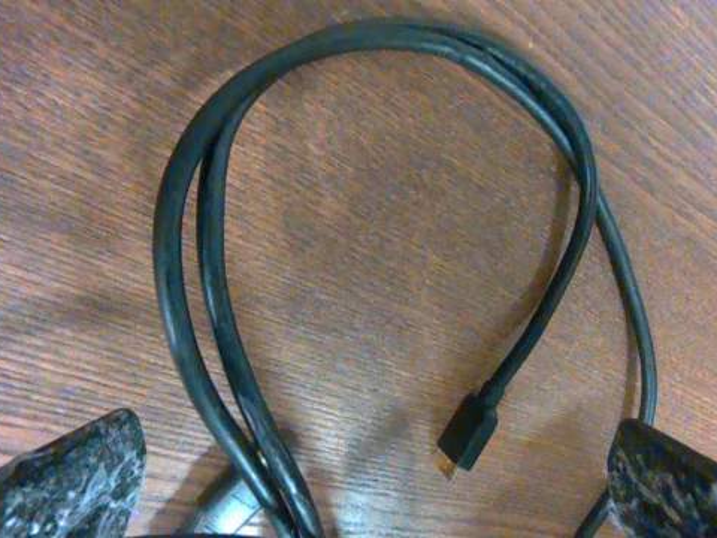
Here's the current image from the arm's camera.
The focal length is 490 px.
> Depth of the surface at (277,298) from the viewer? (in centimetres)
about 14.3 centimetres
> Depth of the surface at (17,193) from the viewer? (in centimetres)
about 12.0 centimetres
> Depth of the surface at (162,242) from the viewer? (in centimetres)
about 10.7 centimetres
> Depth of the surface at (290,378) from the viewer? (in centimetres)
about 14.9 centimetres
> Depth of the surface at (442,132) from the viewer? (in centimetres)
about 15.0 centimetres
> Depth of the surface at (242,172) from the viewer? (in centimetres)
about 13.4 centimetres
